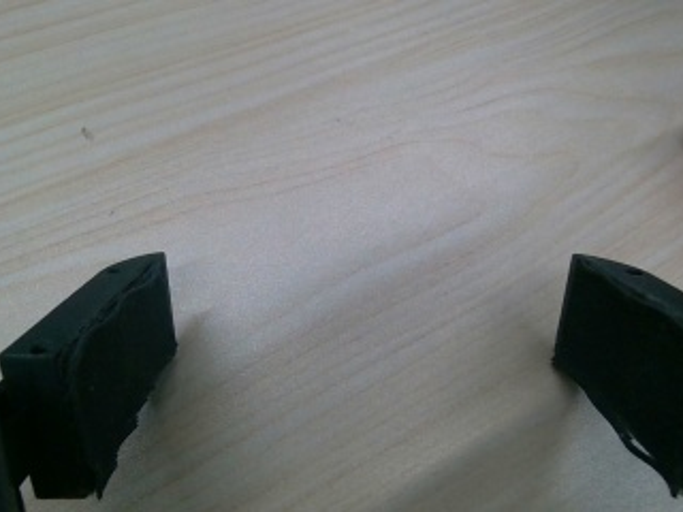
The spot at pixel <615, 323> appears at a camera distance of 75 millimetres.
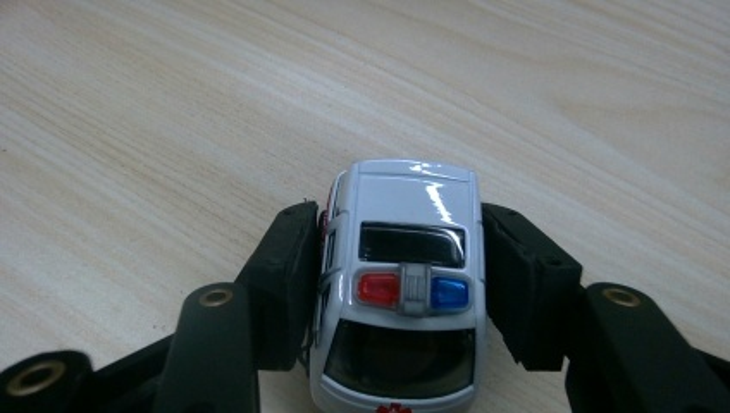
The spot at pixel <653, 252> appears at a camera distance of 117 millimetres.
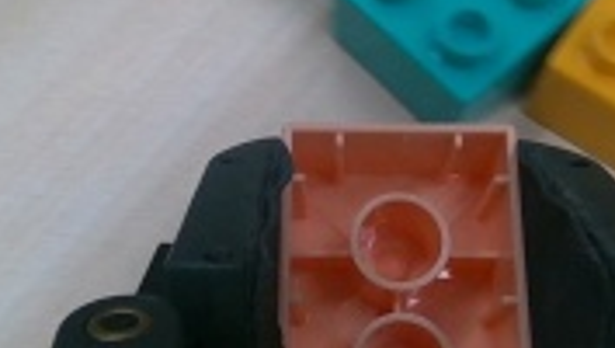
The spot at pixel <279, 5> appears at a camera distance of 146 millimetres.
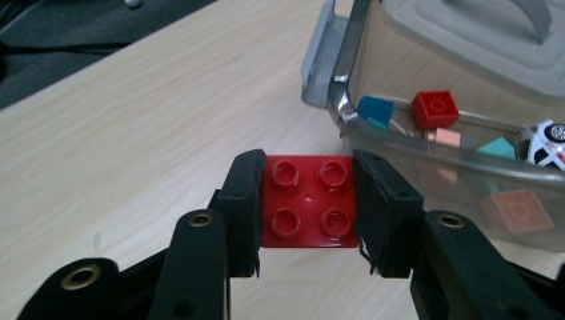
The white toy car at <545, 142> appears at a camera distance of 233 millimetres.
